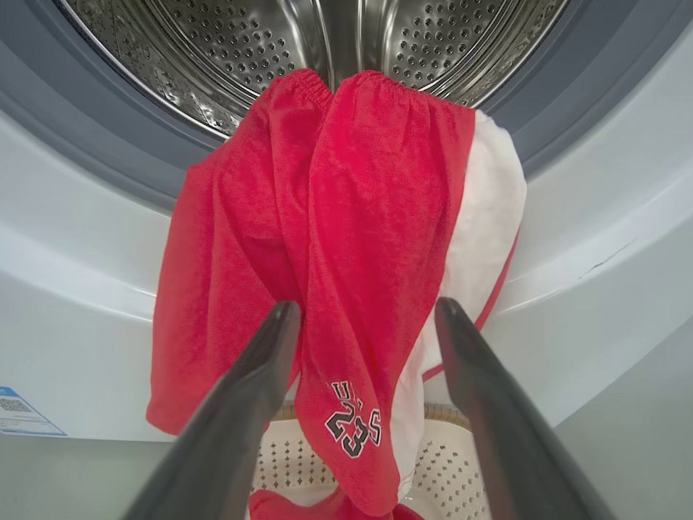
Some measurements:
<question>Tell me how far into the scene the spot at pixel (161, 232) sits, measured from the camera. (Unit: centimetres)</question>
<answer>21 cm.</answer>
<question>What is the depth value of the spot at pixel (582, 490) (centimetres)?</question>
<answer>5 cm.</answer>
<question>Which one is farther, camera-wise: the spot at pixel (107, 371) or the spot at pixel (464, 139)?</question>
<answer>The spot at pixel (107, 371).</answer>
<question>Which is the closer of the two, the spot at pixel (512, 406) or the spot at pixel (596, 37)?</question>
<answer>The spot at pixel (512, 406).</answer>
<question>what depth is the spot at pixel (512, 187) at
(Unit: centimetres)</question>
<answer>17 cm.</answer>
